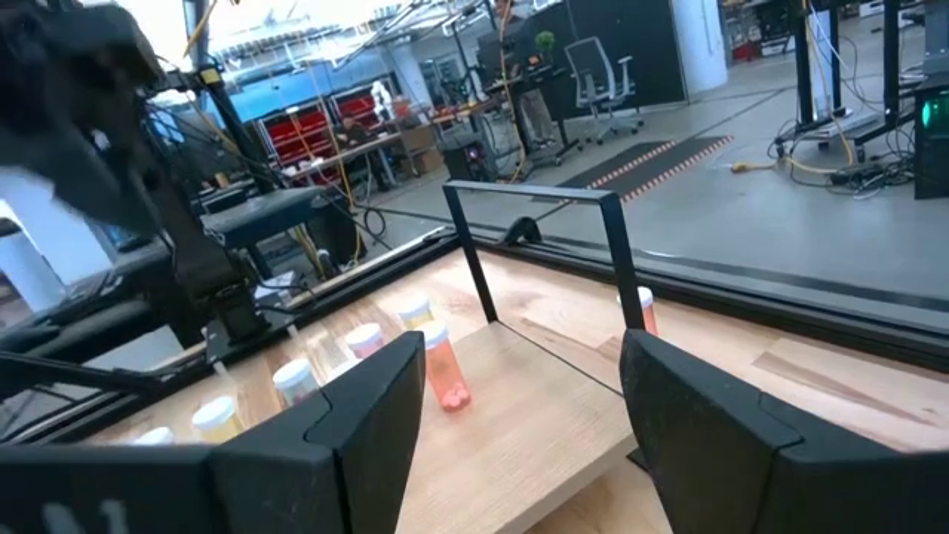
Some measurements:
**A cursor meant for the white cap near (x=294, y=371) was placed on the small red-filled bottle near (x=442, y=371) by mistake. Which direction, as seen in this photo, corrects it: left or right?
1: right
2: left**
2: left

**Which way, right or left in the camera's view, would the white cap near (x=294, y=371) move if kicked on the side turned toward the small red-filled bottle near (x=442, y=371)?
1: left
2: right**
1: left

